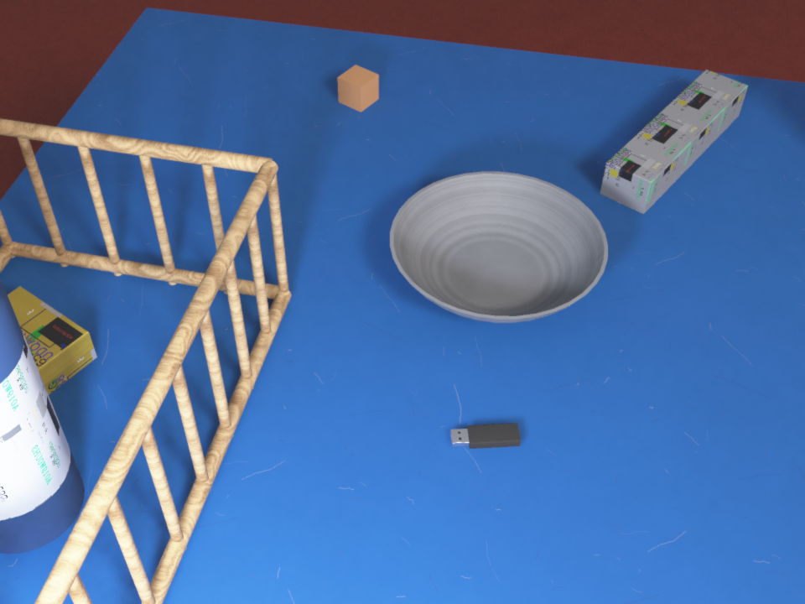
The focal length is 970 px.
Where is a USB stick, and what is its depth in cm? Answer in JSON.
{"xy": [486, 436], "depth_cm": 67.5}
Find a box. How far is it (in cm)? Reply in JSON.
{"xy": [672, 141], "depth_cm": 86.8}
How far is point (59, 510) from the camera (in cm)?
61.3
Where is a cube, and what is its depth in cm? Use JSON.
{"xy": [358, 88], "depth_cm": 93.8}
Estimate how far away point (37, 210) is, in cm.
84.8
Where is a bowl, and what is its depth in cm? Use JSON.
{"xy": [498, 246], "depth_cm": 81.7}
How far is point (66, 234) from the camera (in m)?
0.83
